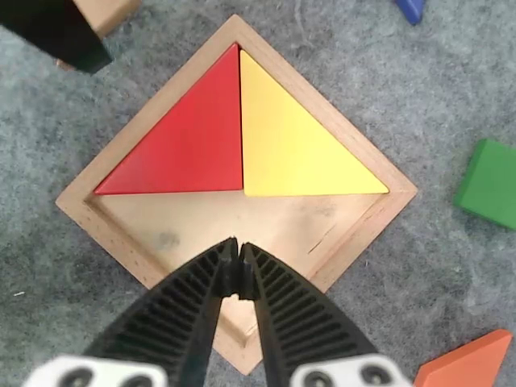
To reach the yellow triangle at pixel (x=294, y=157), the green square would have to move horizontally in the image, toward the left.
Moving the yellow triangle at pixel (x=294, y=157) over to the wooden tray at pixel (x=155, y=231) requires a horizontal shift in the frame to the left.
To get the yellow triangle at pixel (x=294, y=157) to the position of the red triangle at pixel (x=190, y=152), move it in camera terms 49mm left, 2mm up and 2mm back.
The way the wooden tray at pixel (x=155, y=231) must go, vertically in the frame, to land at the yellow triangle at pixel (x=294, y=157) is up.
